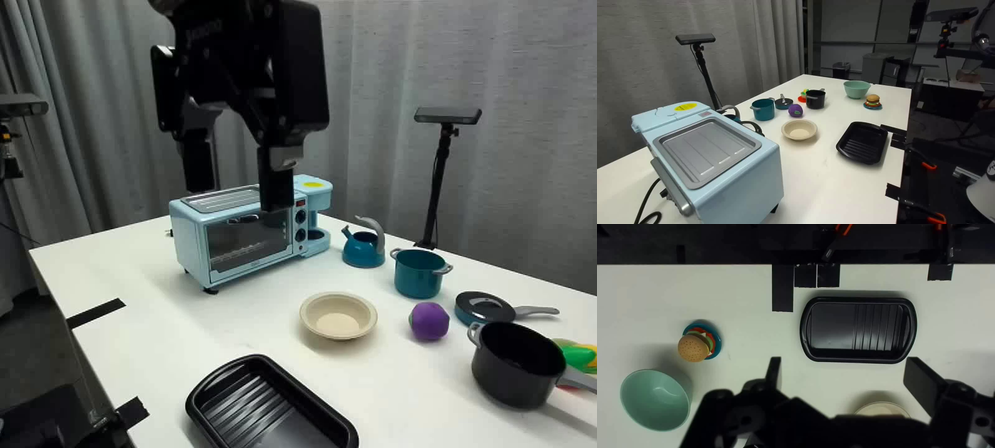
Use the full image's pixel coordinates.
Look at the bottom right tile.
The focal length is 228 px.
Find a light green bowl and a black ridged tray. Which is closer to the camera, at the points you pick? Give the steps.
Light green bowl: at (656, 401), depth ≈ 60.3 cm
Black ridged tray: at (860, 330), depth ≈ 53.8 cm
Depths: 53.8 < 60.3
Answer: black ridged tray
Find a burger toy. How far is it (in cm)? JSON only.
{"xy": [694, 348], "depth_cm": 51.7}
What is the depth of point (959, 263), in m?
0.486
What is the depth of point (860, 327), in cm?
53.6
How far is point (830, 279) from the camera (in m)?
0.511
